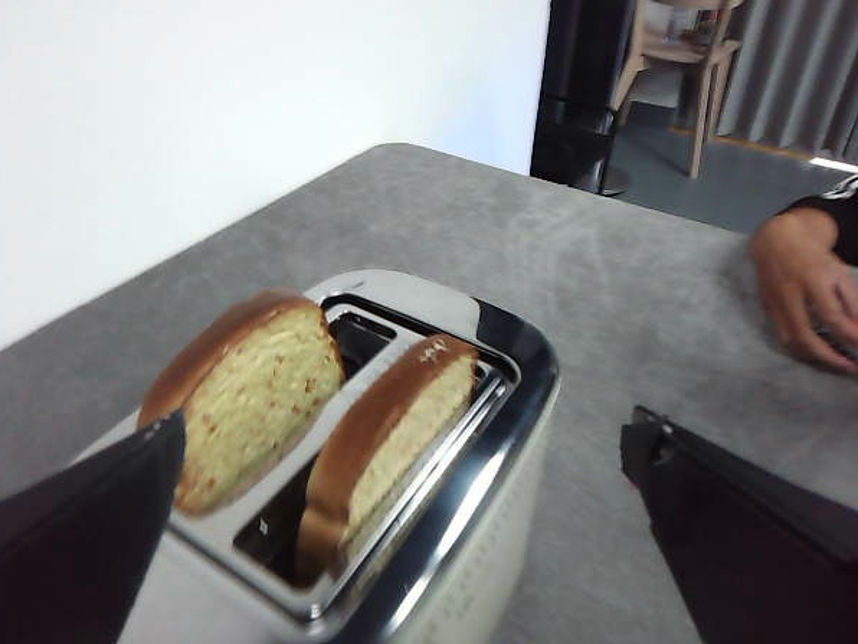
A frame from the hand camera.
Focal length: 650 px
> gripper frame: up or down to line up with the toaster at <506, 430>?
down
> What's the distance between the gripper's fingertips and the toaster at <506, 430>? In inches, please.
6.9
